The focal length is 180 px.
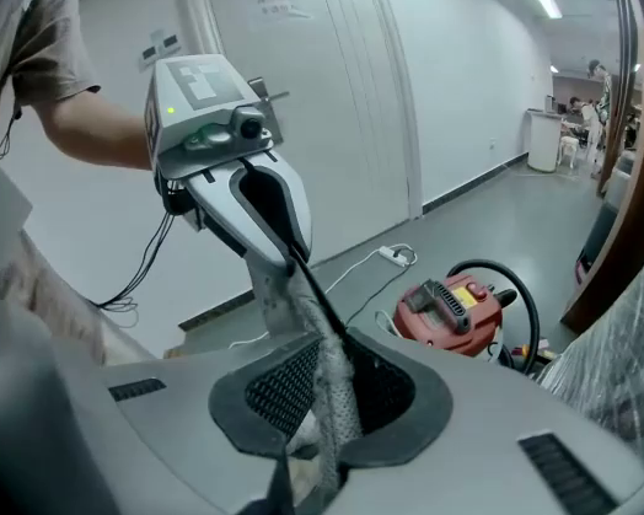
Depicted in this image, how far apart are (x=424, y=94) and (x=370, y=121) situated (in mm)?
494

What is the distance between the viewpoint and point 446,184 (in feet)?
4.264

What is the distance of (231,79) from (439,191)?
1.639 m

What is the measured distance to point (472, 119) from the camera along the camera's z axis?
3.408ft

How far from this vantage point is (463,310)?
12.47 inches

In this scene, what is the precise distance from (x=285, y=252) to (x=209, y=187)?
0.072 meters

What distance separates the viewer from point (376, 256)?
118.3 centimetres

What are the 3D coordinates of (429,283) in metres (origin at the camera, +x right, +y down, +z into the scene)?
(0.251, 0.064, 0.397)

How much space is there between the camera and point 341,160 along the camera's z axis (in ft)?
3.118

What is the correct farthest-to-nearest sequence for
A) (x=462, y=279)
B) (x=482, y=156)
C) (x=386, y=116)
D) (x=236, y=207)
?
(x=482, y=156) → (x=386, y=116) → (x=462, y=279) → (x=236, y=207)

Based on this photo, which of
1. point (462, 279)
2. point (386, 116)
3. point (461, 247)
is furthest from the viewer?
point (461, 247)

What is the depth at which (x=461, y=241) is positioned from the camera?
104.7cm

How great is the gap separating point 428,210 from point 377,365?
5.200 feet

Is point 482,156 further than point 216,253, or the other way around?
point 482,156

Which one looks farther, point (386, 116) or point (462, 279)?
point (386, 116)

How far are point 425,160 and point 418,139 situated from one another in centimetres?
18.1

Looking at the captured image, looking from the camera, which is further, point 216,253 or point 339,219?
point 339,219

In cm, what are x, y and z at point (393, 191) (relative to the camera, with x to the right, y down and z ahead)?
(49.6, -45.5, 117.3)

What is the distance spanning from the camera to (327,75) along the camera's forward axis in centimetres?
67.8

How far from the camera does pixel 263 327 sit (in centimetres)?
103.7

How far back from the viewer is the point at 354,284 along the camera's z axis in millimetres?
1070

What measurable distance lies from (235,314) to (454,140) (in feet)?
6.824

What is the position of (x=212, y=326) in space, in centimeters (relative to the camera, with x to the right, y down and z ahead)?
(-74.7, 47.7, 114.8)
